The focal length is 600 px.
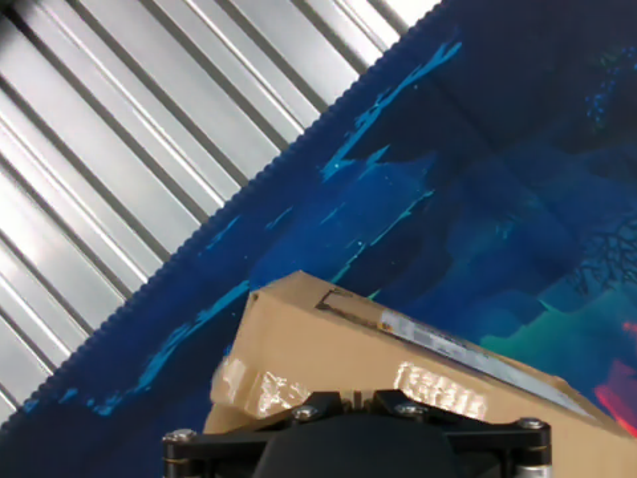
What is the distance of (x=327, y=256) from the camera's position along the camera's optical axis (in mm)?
460

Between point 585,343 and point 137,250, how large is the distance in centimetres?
35.1

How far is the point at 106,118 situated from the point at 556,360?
1.280ft

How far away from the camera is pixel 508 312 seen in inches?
17.71

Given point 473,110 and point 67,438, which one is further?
point 67,438

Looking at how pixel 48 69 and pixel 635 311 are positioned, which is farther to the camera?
pixel 48 69

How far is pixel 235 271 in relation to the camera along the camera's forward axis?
467mm

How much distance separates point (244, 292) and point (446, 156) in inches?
7.34

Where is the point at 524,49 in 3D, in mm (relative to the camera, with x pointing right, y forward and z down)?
(155, 443, -142)

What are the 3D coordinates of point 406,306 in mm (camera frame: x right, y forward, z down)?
(68, 455, 51)

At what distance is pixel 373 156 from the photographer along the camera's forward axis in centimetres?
45.5

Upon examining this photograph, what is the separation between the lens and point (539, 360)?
448 millimetres

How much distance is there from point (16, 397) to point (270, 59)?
0.328m

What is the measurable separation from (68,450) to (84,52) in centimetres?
30.7

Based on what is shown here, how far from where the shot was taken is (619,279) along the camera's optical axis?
0.442 m

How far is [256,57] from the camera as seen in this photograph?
1.514 feet

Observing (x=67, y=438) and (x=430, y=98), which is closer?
(x=430, y=98)

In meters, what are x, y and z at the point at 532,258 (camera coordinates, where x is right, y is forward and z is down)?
(0.163, 0.447, 0.015)

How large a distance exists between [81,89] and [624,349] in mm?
459

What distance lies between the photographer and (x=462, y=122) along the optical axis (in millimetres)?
449

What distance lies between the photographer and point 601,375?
44.5 centimetres
